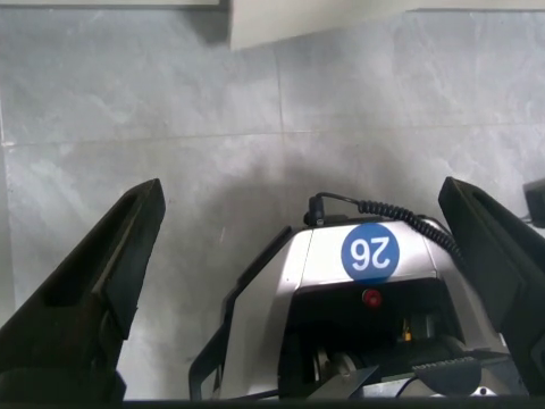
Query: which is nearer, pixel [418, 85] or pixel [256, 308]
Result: pixel [256, 308]
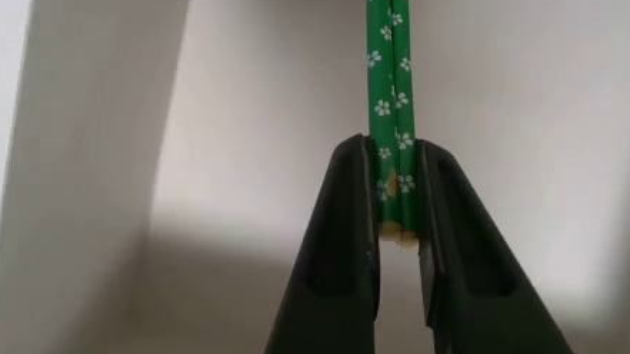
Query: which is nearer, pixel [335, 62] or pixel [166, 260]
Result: pixel [335, 62]
